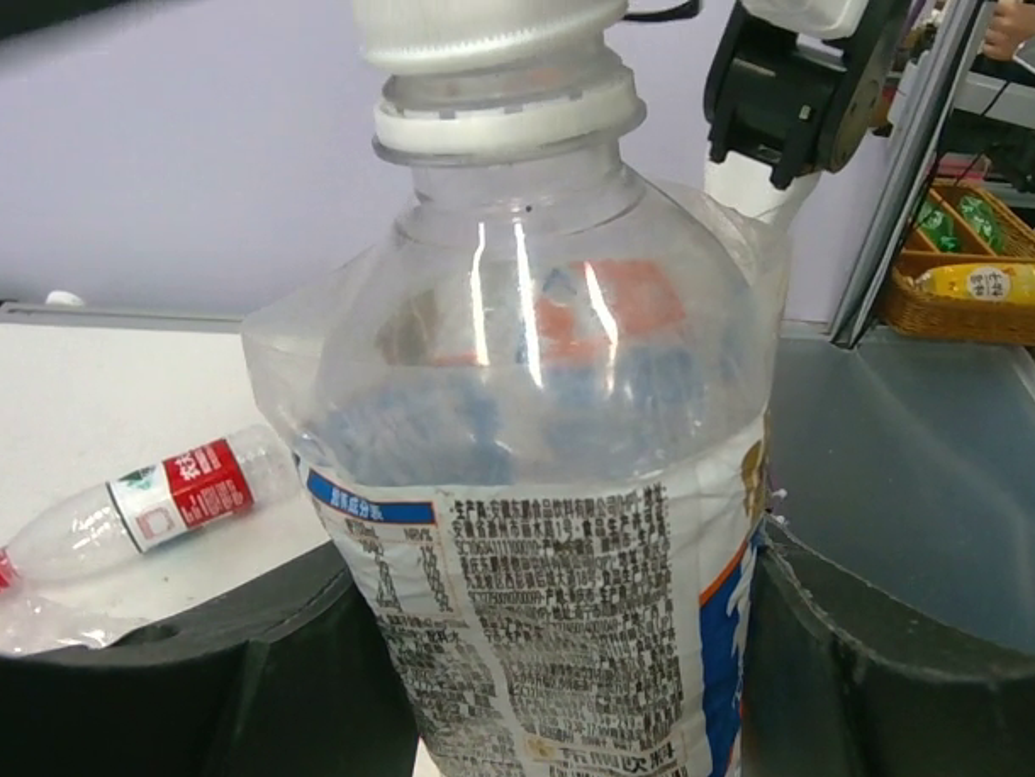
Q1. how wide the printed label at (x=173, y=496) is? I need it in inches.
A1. 2.3 inches.

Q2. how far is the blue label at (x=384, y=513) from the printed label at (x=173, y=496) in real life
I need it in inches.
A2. 23.2 inches.

